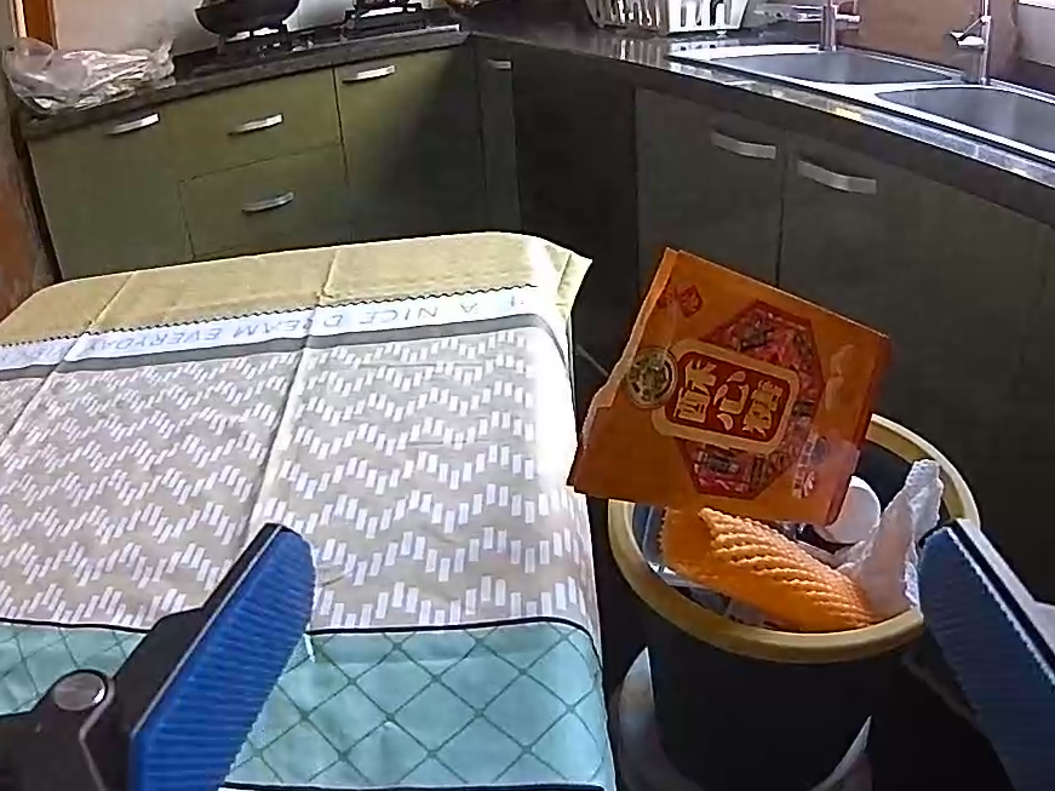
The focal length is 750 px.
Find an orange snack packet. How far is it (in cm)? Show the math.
Pixel: (737, 401)
Edge pixels: (696, 508), (777, 290)
Size in pixels = √((777 - 696)² + (508 - 290)²) = 233 px
Actual size ≈ 11.5 cm
Distance = focal length · actual size / size in pixels = 750 · 11.5 / 233 = 37.0 cm
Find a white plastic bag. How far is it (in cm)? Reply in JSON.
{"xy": [57, 79], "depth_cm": 146.1}
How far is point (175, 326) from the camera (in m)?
0.573
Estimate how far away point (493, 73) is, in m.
1.862
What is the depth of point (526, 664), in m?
0.283
